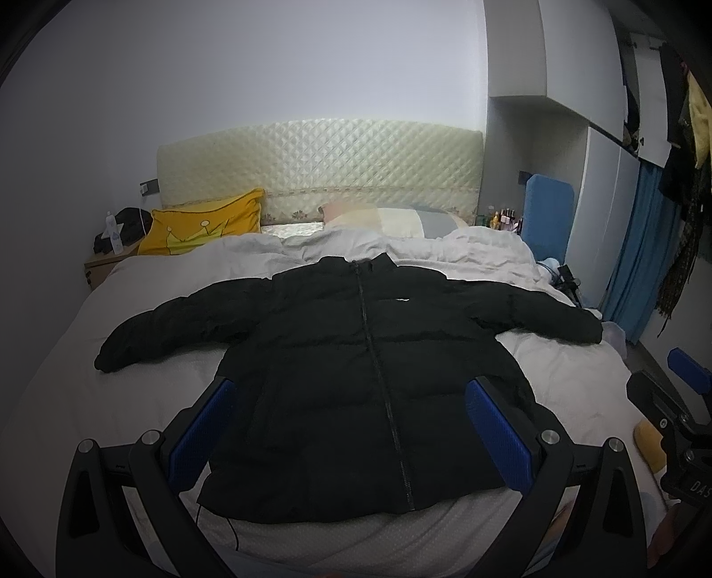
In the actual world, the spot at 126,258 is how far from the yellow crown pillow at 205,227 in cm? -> The distance separating the spot at 126,258 and the yellow crown pillow at 205,227 is roughly 41 cm.
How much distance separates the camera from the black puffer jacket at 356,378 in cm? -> In this image, the depth of the black puffer jacket at 356,378 is roughly 42 cm.
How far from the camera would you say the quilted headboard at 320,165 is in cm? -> The quilted headboard at 320,165 lies at roughly 122 cm from the camera.
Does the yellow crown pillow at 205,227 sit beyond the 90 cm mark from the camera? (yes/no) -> yes
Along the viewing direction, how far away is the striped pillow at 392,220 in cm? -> The distance from the camera to the striped pillow at 392,220 is 109 cm.
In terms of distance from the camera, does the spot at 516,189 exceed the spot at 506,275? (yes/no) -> yes
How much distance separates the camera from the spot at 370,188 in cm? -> The camera depth at the spot at 370,188 is 129 cm.
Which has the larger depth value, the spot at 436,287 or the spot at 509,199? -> Between the spot at 436,287 and the spot at 509,199, the object deeper in the scene is the spot at 509,199.
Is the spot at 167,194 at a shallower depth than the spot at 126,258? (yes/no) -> no
